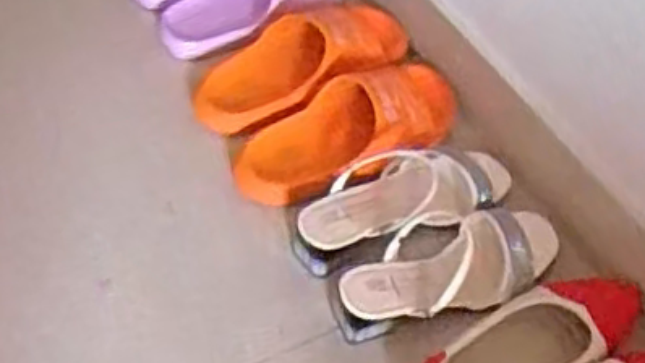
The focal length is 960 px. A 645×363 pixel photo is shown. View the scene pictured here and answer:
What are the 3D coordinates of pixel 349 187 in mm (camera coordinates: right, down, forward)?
(25, 5, 962)

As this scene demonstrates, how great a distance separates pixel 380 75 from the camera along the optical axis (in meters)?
1.050

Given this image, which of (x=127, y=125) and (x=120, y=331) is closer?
(x=120, y=331)

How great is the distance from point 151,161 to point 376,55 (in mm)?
272

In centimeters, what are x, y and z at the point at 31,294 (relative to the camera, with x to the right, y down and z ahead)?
(-28.4, 11.1, 91.7)

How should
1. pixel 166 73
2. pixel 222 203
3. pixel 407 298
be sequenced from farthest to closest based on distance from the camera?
1. pixel 166 73
2. pixel 222 203
3. pixel 407 298

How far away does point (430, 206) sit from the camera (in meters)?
0.941

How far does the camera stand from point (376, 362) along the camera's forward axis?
2.946 ft

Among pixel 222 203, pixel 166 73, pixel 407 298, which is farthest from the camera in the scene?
pixel 166 73

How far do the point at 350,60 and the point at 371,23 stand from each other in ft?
0.252

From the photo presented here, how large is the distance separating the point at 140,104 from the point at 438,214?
1.185ft

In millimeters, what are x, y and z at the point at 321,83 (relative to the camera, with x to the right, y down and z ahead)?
(-2, -104, 1024)

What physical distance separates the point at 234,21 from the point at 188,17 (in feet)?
0.183

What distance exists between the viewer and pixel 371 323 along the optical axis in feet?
2.888

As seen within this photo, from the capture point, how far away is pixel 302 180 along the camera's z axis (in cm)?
97.6

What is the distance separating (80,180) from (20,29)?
298mm

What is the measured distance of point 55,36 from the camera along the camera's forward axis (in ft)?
3.839

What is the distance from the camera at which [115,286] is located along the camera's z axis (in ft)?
3.032

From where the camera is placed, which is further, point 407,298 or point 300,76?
point 300,76

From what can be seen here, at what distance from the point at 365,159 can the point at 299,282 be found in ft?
0.454

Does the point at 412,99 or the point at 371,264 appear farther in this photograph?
the point at 412,99

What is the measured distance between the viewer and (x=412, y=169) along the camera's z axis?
3.241 ft

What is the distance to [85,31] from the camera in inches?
44.49
